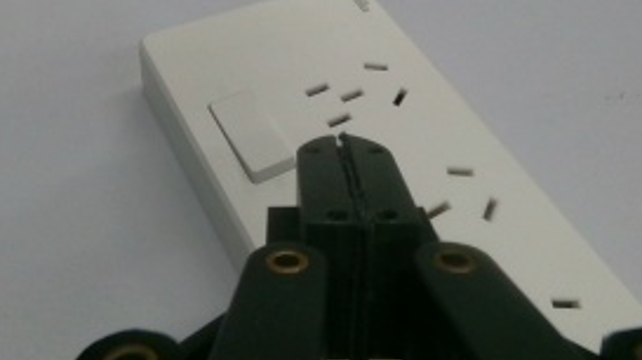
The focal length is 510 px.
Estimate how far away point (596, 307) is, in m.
0.134
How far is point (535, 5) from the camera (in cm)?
23.8
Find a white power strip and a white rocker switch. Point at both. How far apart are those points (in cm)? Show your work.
White power strip: pixel (295, 69), depth ≈ 16.2 cm
White rocker switch: pixel (259, 147), depth ≈ 14.3 cm
Difference across the image ≈ 2.7 cm
Depth difference = 16.2 - 14.3 = 1.9 cm
Total distance = √(difference across the image² + depth difference²) = √(2.7² + 1.9²) = 3.3 cm
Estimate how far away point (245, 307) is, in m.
0.063
